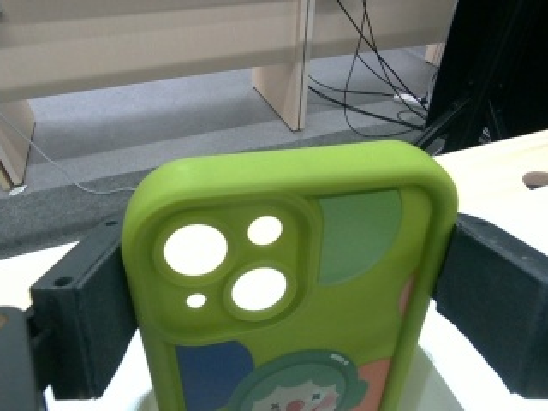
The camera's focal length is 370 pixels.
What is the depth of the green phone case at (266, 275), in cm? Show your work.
Real size ≈ 7.3 cm
Edges: (127, 275), (437, 275)
Size in pixels = 437 - 127 = 310 px
Distance = focal length · real size / size in pixels = 370 · 7.3 / 310 = 8.7 cm
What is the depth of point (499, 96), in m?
1.254
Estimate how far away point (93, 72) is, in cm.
129.0
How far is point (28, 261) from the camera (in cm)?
29.7
